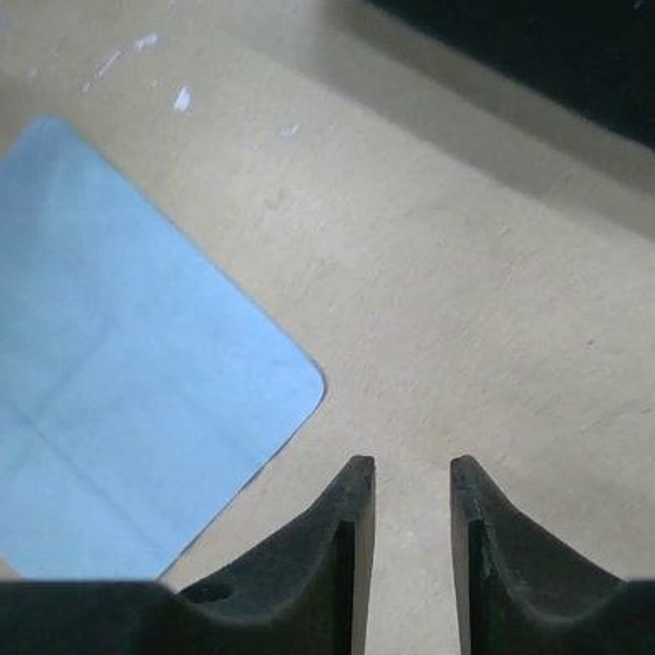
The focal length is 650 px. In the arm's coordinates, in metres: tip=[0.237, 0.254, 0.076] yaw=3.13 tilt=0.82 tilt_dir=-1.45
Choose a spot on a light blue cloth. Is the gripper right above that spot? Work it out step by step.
Light blue cloth: pixel (83, 387)
Spot straight below the gripper: (440, 432)
Error right in the image ≈ -0.125 m
Error up in the image ≈ 0.014 m
Image right, in the arm's axes = (cos(yaw), sin(yaw)) = (cos(3.13), sin(3.13)) = (-1.000, 0.012)
Image up, in the arm's axes = (-sin(yaw), cos(yaw)) = (-0.012, -1.000)
Move = error right × image right + error up × image up = -0.125 × (-1.000, 0.012) + 0.014 × (-0.012, -1.000) = (0.125, -0.015) m
Target = tip + move = (0.237, 0.254) + (0.125, -0.015) = (0.362, 0.239) m
Length of the move = √(0.125² + (-0.015)²) = 0.126 m
Lined up (within 0.02 m)? 0.126 ≥ 0.02, so no
